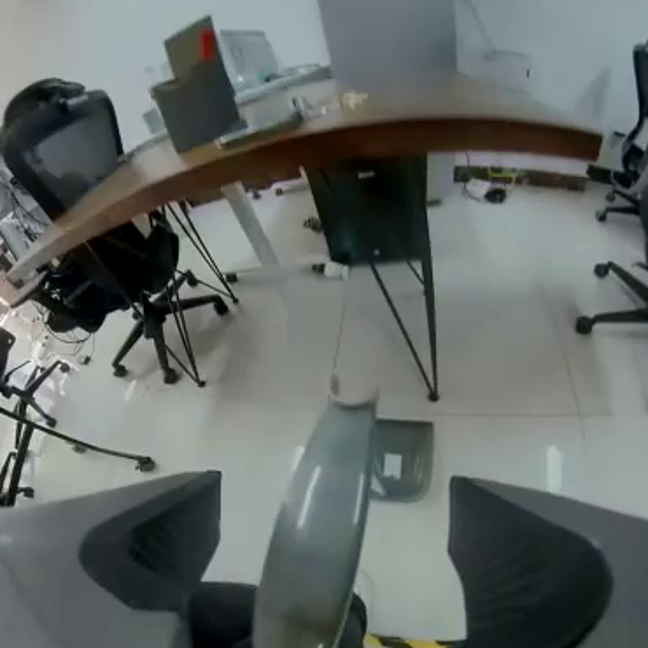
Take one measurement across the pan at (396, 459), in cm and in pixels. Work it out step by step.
Actual size ~ 22.5 cm
Opposite edges: (401, 502), (404, 421)
Apparent size = sqrt((404 - 401)**2 + (502 - 421)**2) = 81 px
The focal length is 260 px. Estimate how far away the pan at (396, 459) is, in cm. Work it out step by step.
Depth = focal length * actual size / apparent size = 260 * 22.5 / 81 = 72.2 cm
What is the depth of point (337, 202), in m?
0.954
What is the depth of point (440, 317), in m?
0.940
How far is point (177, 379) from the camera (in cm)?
102.8
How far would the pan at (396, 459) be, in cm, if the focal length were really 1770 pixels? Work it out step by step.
Depth = focal length * actual size / apparent size = 1770 * 22.5 / 81 = 491.7 cm
